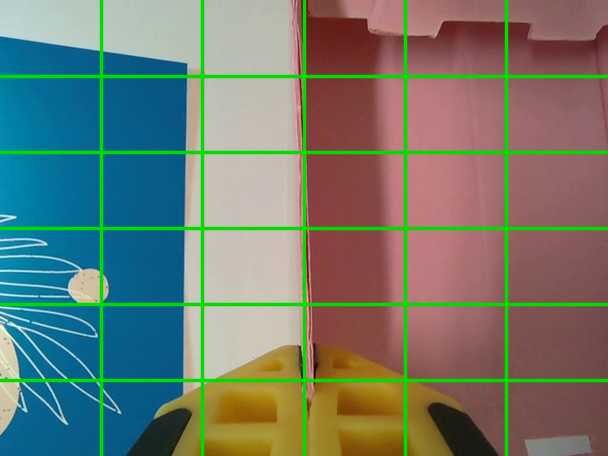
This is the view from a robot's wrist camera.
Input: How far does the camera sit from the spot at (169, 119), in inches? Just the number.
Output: 14.9
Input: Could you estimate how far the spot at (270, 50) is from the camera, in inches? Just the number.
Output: 16.0
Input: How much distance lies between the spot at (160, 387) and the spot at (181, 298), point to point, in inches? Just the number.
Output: 3.7
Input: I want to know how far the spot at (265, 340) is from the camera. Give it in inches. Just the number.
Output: 16.3
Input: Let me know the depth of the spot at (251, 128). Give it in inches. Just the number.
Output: 15.9
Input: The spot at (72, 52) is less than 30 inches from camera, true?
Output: yes
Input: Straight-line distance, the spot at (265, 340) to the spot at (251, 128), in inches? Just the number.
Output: 9.2
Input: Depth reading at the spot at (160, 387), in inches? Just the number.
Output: 15.1
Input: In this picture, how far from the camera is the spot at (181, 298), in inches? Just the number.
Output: 15.3
